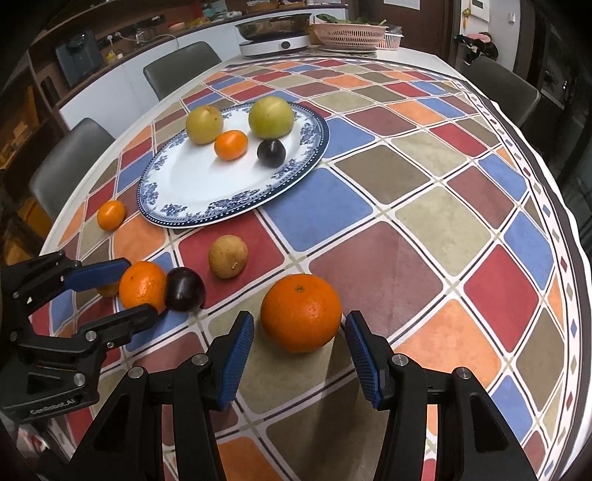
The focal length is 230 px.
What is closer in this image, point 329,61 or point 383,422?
point 383,422

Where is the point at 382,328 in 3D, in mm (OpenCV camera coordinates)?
(48, 43, 122)

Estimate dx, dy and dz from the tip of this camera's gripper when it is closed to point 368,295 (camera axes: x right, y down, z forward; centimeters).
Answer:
(4.1, -1.2, 0.4)

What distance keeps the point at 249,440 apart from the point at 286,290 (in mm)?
92

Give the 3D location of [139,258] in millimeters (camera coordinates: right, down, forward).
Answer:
(-143, 3, 169)

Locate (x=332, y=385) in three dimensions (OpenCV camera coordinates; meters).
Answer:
(0.018, 0.071, 0.110)

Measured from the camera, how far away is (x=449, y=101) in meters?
0.27

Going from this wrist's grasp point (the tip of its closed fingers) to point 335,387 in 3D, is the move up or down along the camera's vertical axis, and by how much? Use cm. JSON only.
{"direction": "down", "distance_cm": 3.6}

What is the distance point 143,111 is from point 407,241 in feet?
4.19

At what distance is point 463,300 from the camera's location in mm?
121

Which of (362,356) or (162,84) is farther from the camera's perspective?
(162,84)

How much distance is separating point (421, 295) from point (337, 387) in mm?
76

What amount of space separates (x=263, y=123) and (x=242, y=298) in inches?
6.71

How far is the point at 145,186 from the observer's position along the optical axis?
203 millimetres

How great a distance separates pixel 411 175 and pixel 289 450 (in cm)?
22.7

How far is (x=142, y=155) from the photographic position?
0.896 ft

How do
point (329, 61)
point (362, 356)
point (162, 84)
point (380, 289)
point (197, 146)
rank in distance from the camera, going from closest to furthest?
point (362, 356) < point (380, 289) < point (197, 146) < point (329, 61) < point (162, 84)

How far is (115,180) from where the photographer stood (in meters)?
0.25

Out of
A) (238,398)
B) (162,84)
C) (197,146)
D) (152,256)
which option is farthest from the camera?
(162,84)

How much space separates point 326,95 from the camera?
282 millimetres

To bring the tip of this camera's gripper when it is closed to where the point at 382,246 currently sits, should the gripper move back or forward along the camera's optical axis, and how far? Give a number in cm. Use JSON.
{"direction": "forward", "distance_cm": 1.9}

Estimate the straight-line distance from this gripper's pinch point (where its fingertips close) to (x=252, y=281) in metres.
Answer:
0.04

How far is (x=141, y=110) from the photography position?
2.487 feet

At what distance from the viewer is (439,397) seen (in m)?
0.06

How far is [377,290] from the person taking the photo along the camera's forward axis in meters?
0.13

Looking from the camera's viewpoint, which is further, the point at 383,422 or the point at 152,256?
the point at 152,256

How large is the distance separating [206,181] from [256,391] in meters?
0.18
